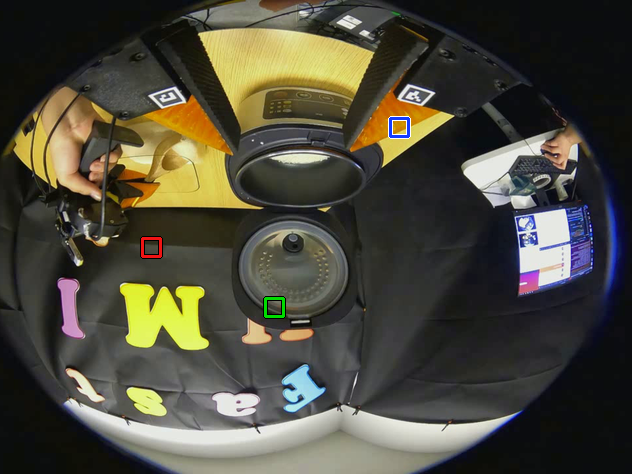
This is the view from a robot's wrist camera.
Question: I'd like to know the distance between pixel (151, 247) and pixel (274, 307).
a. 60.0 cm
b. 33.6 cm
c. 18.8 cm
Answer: a. 60.0 cm

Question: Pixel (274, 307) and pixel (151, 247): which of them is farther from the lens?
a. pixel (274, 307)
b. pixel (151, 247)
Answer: b. pixel (151, 247)

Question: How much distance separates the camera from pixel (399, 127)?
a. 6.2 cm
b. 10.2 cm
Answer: b. 10.2 cm

